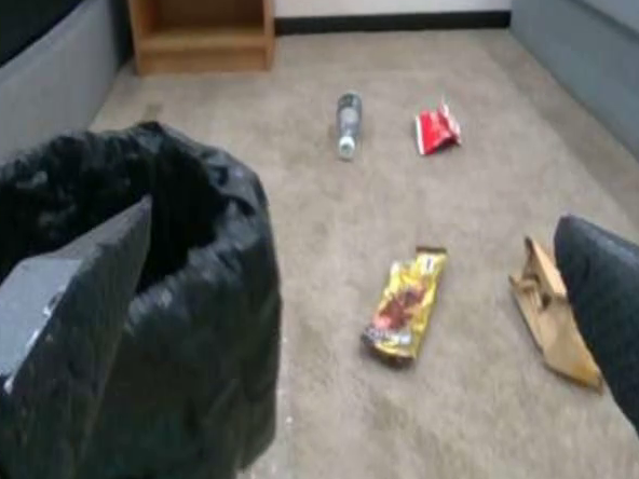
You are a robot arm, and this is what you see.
Depth comparison of the trash bin and the red-and-white packet: the farther is the red-and-white packet.
From where the picture was taken, the tan paper wrapper near x=554, y=324 is about 0.671 m away.
The breadth of the red-and-white packet is about 0.087 m.
Between the gold-brown wrapper near x=408, y=304 and the tan paper wrapper near x=554, y=324, the distance is 0.189 m.
From the look of it, the gold-brown wrapper near x=408, y=304 is 0.746 m from the camera.
